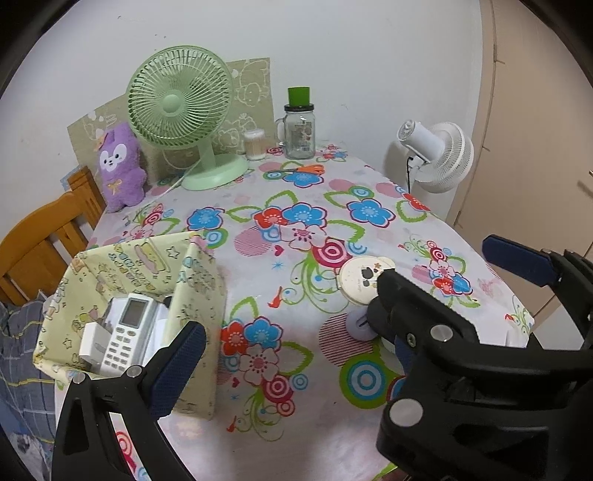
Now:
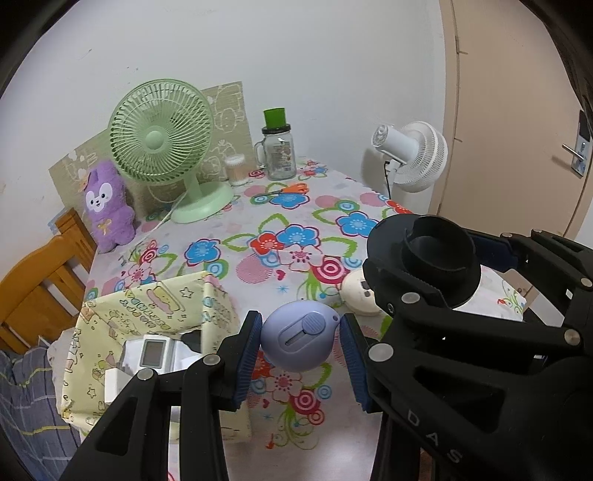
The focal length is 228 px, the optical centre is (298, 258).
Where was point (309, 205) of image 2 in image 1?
[322, 186]
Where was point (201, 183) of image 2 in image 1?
[217, 154]
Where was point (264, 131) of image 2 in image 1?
[286, 108]
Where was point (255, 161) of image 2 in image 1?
[275, 138]
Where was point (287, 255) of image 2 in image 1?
[289, 232]
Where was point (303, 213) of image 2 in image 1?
[315, 193]
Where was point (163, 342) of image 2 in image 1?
[145, 303]
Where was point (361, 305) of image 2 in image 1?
[358, 294]
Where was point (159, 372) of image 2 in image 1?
[136, 332]
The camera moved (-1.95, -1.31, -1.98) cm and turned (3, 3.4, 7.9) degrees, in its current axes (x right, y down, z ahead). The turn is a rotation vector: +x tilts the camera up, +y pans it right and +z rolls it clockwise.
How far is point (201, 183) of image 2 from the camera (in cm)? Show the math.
In image 1: (217, 154)
Lens distortion: too large to triangulate
Depth ~ 59.0 cm
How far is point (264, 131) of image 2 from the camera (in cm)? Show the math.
In image 1: (286, 108)
Lens distortion: too large to triangulate
Depth ~ 48.3 cm
